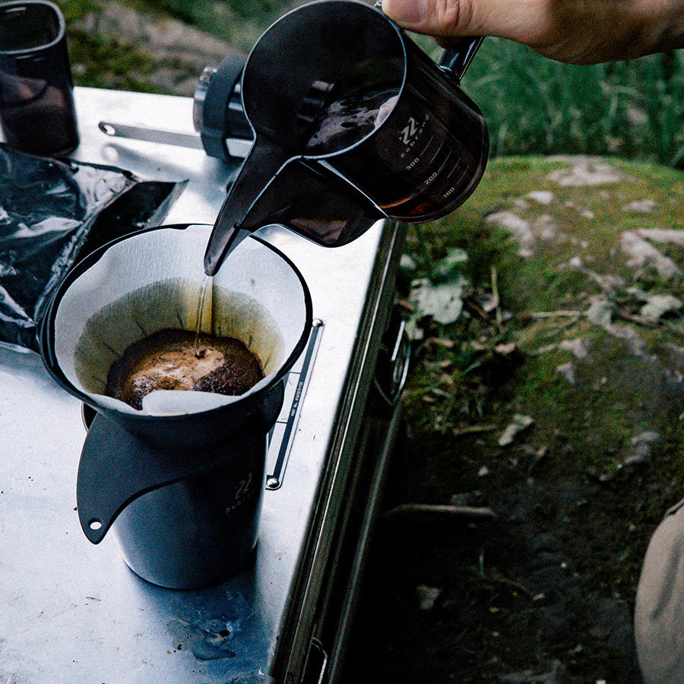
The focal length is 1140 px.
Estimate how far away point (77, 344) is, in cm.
45.8
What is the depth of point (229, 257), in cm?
48.5
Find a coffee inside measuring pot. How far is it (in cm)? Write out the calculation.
Pixel: (350, 119)
Edge pixels: (303, 150), (399, 87)
Apparent size = √((399 − 303)² + (150 − 87)²) = 115 px
Real size ≈ 5.2 cm
Distance = focal length × real size ÷ apparent size = 1140 × 5.2 ÷ 115 = 51.5 cm
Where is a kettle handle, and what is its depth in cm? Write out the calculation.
Pixel: (460, 57)
Edge pixels: (446, 74), (477, 36)
Apparent size = √((477 − 446)² + (74 − 36)²) = 49 px
Real size ≈ 2.3 cm
Distance = focal length × real size ÷ apparent size = 1140 × 2.3 ÷ 49 = 53.5 cm
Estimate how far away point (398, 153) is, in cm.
47.6
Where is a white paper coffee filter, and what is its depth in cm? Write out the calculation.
Pixel: (173, 301)
Edge pixels: (55, 328), (303, 292)
Apparent size = √((303 − 55)² + (328 − 292)²) = 251 px
Real size ≈ 10.6 cm
Distance = focal length × real size ÷ apparent size = 1140 × 10.6 ÷ 251 = 48.1 cm
